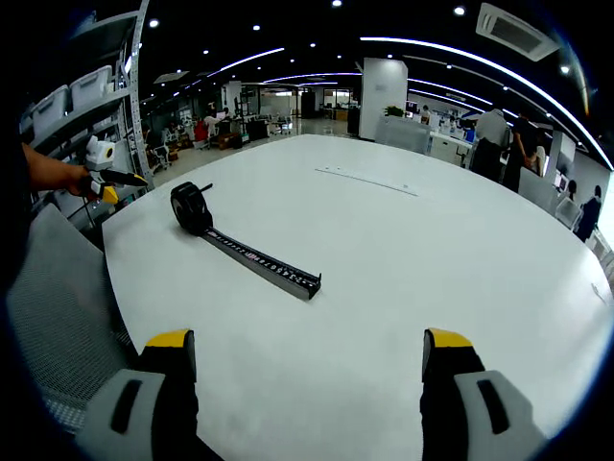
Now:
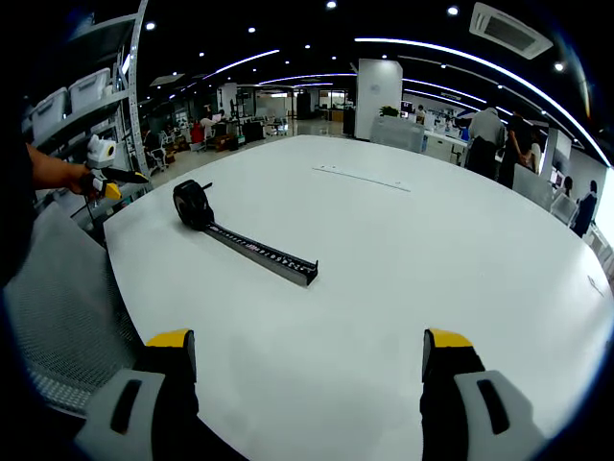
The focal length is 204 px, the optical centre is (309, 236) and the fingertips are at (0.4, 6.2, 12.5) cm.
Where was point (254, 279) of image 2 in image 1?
[254, 290]
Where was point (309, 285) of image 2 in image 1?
[312, 299]
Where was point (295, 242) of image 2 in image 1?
[296, 251]
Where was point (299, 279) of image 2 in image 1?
[301, 293]
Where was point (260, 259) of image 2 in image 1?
[260, 270]
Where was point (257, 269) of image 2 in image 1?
[257, 280]
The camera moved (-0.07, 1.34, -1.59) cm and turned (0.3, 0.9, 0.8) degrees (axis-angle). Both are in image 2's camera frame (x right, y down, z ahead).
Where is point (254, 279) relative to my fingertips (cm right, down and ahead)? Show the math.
Match in image 1: (254, 290)
Lens distortion: too large to triangulate
Depth: about 24.9 cm
Right of the camera: about -6.9 cm
Down from the camera: about 5.4 cm
From the fingertips = (right, down, depth) - fingertips = (-6.9, 5.4, 24.9) - (0.4, 6.2, 12.5) = (-7.3, -0.8, 12.4) cm
Would closing now pinch that exact spot? no
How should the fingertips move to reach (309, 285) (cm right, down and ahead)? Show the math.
Match in image 1: (312, 299)
Lens distortion: too large to triangulate
Depth: about 24.1 cm
Right of the camera = (x - centre x) * depth / focal length = (309 - 309) * 24.1 / 204 = 0.0 cm
Down from the camera = (y - centre y) * depth / focal length = (285 - 236) * 24.1 / 204 = 5.8 cm
From the fingertips = (right, down, depth) - fingertips = (0.0, 5.8, 24.1) - (0.4, 6.2, 12.5) = (-0.4, -0.4, 11.6) cm
Would closing now pinch that exact spot? no
